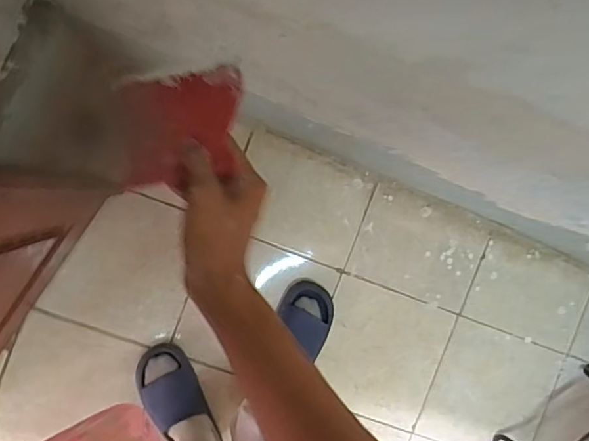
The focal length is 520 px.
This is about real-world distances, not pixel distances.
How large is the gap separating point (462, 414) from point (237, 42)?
1042 millimetres

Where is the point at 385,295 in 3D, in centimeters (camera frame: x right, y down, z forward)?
(20.9, 17.4, 119.1)

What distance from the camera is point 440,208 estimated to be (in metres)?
1.201

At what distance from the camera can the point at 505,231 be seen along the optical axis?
121.4 centimetres

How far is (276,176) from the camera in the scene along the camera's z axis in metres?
1.130

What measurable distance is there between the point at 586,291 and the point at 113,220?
44.15 inches

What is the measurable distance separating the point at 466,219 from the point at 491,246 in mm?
90

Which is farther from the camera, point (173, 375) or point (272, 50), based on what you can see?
point (173, 375)

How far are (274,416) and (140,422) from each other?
0.462 feet

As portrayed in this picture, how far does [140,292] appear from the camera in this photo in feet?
3.589

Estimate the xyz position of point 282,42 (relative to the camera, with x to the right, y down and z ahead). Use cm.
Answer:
(-1.3, -18.4, 53.2)

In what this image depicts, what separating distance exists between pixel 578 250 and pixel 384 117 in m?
0.745

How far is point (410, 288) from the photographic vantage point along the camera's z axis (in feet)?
3.930

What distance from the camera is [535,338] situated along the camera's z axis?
1.254 meters

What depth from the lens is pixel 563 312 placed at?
4.134ft

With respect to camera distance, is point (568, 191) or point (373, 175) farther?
point (373, 175)

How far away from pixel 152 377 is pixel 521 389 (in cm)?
87.5

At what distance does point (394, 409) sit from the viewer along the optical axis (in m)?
1.228

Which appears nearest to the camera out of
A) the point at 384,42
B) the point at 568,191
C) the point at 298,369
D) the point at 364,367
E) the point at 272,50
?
the point at 298,369

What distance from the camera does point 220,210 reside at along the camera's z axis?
15.28 inches

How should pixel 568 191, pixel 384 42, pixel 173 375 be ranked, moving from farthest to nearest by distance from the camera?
pixel 173 375
pixel 568 191
pixel 384 42

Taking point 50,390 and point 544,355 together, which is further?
point 544,355

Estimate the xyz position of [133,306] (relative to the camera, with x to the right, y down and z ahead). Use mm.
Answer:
(-341, 183, 1094)
